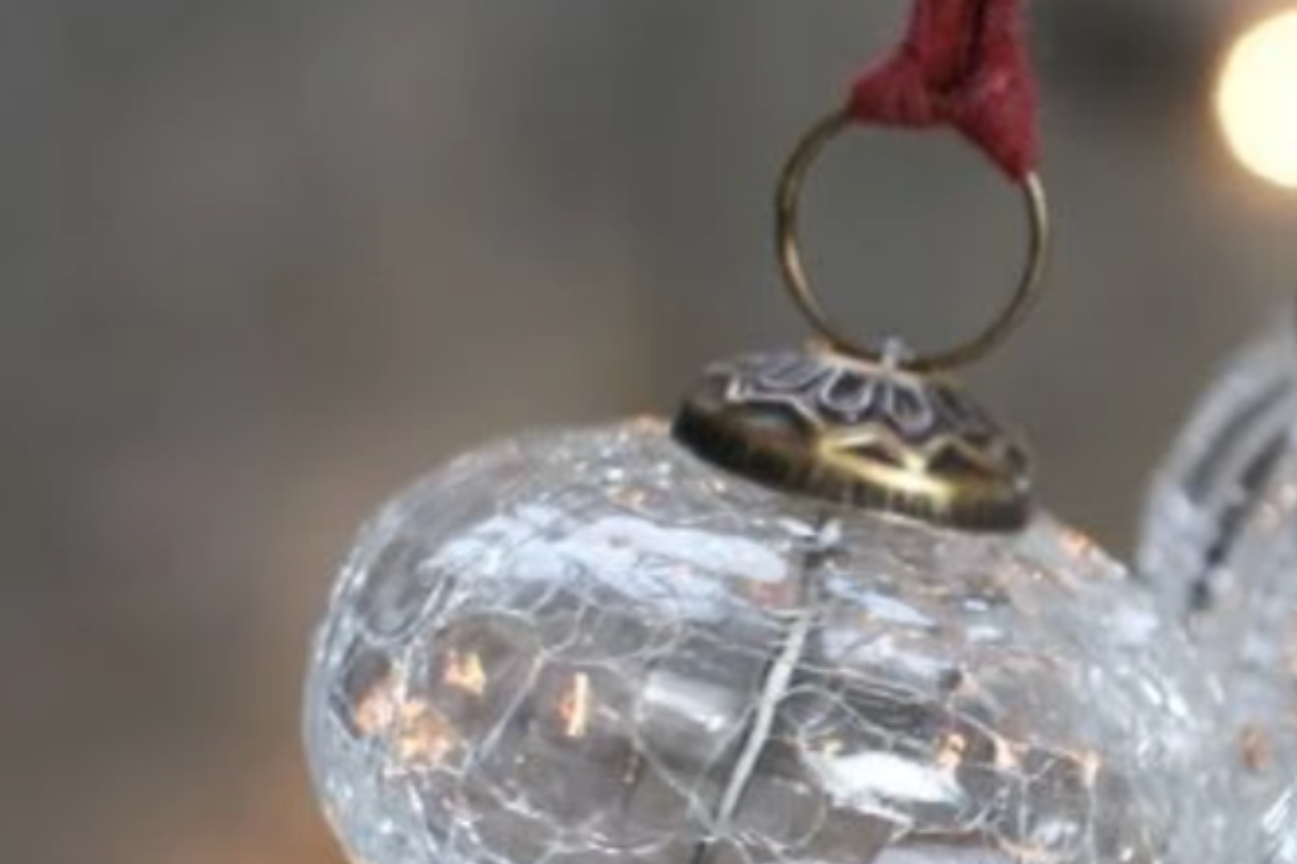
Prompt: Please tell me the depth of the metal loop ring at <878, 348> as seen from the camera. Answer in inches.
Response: 17.1 in or so.

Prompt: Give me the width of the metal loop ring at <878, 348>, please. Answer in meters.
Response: My estimate is 0.017 m.

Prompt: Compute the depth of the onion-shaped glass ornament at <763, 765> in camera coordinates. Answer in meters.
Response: Approximately 0.380 m.

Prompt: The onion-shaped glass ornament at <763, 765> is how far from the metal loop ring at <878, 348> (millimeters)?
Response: Best guess: 62 mm.

